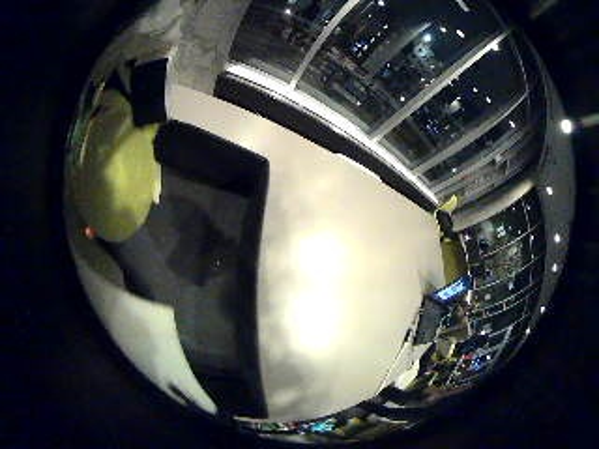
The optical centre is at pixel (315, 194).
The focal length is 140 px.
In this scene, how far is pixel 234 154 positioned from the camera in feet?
0.563

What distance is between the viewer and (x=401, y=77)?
47.09 inches

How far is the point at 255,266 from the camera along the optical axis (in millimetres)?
119

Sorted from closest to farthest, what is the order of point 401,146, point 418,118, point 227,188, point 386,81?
1. point 227,188
2. point 386,81
3. point 418,118
4. point 401,146

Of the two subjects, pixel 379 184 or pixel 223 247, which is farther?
pixel 379 184

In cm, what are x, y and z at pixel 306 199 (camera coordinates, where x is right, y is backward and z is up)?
(-3.1, -36.1, -3.0)

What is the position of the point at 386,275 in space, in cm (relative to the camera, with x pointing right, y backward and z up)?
(22.8, -39.2, -29.5)

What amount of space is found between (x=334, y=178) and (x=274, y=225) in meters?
0.249

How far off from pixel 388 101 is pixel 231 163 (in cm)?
192.0

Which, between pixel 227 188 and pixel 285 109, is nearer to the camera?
pixel 227 188

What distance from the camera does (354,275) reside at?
332mm

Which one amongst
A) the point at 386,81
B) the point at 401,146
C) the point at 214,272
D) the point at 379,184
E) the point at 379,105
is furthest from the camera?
the point at 401,146

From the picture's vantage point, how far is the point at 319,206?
0.372 m

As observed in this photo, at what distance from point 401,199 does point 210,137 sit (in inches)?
31.75

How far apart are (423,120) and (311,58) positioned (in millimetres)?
1783

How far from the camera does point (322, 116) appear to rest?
1341mm

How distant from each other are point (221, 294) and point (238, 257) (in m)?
0.074

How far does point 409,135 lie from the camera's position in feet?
6.472

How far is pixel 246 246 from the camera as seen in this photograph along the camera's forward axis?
17.3 centimetres

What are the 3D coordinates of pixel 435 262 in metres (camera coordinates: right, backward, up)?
(0.750, -0.659, -0.483)

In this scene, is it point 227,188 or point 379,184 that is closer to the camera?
point 227,188

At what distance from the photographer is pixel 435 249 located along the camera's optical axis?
726 millimetres

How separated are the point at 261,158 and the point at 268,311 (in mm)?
269
